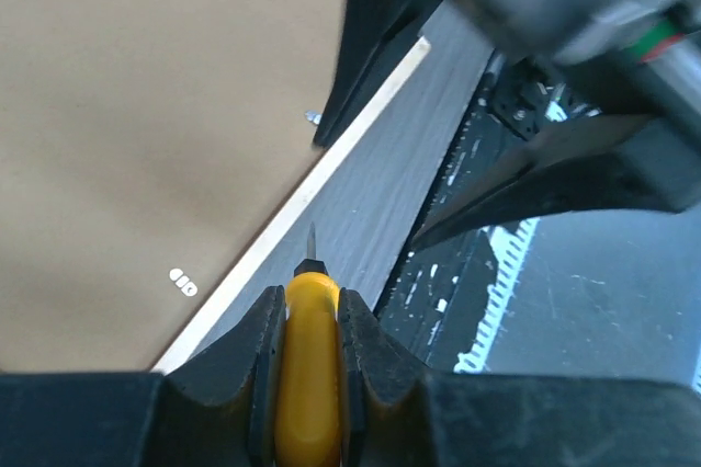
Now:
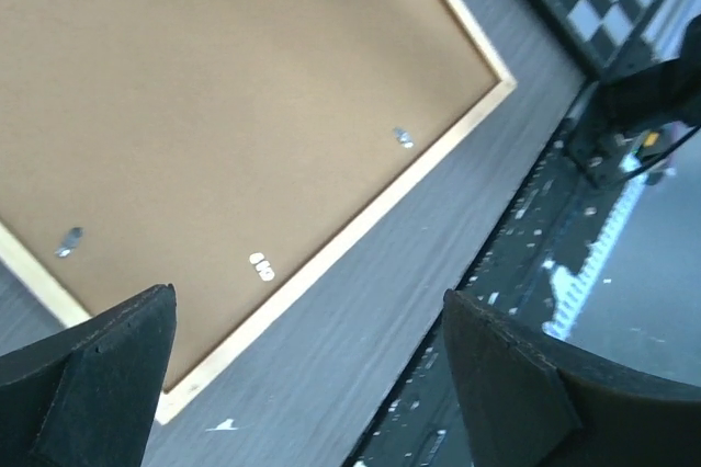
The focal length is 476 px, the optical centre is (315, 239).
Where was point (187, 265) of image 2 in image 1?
[99, 296]
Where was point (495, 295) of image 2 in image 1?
[435, 267]
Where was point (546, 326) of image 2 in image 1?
[490, 288]
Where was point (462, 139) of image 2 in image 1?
[382, 111]
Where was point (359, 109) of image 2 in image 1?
[265, 95]
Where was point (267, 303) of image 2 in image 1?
[194, 320]
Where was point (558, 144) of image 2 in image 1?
[481, 101]
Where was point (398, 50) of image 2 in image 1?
[300, 26]
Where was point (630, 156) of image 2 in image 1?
[553, 104]
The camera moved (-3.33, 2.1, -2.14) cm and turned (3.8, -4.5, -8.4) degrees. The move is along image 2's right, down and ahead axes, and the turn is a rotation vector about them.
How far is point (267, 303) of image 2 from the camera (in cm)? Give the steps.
Match in image 1: (194, 320)
Lens distortion: small
With the camera's turn undone = (194, 320) rotated by (-3.8, 4.5, 8.4) degrees = (219, 335)
Disparity in x = 219 − 267 = -48 px
Pixels from centre = 219 − 315 = -96 px
Depth = (focal length × move right − pixels from centre × move ahead) ÷ disparity = (476 × (-3.33) − (-96) × (-2.14)) ÷ (-48) = (-1585.08 − 205.44) ÷ (-48) = -1790.52 ÷ (-48) = 37.3 cm
